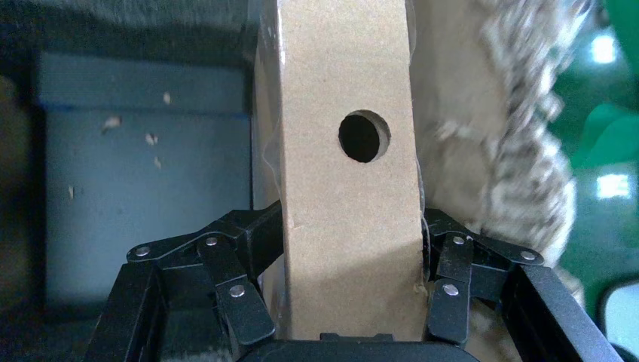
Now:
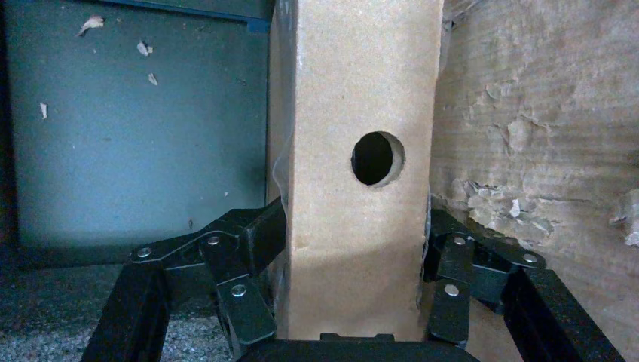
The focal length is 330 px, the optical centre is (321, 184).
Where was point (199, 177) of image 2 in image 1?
hidden
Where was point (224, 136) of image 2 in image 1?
[216, 204]
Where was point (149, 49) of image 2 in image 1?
[155, 139]
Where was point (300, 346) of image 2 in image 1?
on the gripper
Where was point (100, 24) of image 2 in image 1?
[117, 123]
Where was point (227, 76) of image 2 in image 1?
[217, 156]
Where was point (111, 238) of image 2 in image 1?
hidden
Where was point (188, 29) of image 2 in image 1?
[185, 122]
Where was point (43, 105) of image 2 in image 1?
[70, 187]
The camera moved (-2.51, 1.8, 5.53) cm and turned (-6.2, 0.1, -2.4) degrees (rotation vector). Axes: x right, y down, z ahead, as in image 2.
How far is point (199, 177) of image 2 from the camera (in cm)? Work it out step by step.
Same point in image 1: hidden, so can't triangulate
Depth by eye ≈ 25.7 cm
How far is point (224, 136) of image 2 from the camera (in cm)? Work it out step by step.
Same point in image 1: (216, 204)
Lens distortion: small
Without the rotation = (216, 204) rotated by (6.2, -0.1, 2.4) degrees = (215, 164)
Parallax in y = 164 − 136 = 28 px
Pixels from centre = 164 − 184 = -20 px
Depth = (focal length × move down − pixels from centre × move ahead) ÷ parallax = (330 × 1.8 − (-20) × 5.53) ÷ 28 = (594 − (-110.6)) ÷ 28 = 704.6 ÷ 28 = 25.2 cm
